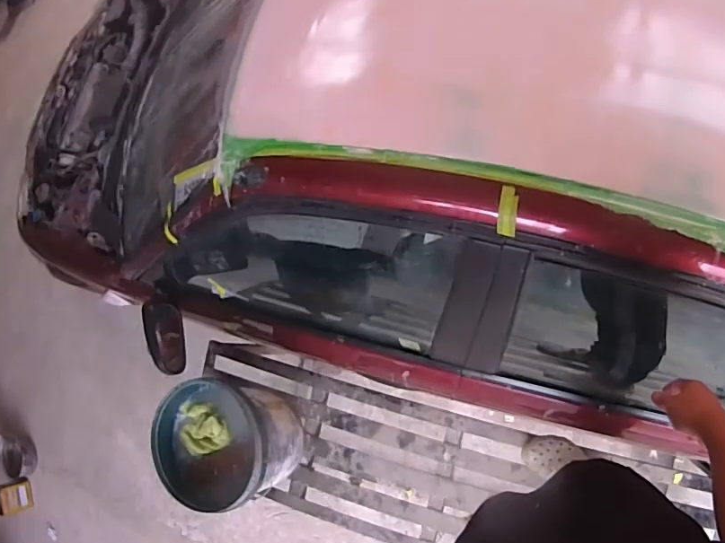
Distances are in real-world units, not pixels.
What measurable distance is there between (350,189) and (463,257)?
210 mm

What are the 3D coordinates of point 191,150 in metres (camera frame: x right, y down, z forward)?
(-0.380, -0.270, 1.163)

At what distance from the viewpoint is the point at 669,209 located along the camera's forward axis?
0.679m

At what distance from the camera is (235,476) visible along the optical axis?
1246 mm

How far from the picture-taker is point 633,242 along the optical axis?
703mm

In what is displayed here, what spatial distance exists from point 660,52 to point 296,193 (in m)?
0.627

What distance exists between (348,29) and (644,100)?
1.685 ft

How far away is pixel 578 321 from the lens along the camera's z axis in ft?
12.317

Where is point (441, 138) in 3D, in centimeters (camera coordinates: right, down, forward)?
(11.3, -20.1, 81.4)

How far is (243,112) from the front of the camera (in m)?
1.014

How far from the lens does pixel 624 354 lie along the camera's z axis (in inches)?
44.83

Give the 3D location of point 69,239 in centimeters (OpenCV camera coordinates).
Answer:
(-120.2, -16.4, 203.9)

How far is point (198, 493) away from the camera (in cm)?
123.4

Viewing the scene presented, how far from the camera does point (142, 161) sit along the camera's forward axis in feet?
5.501

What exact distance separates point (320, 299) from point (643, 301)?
94.2 cm

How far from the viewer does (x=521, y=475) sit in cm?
127.3
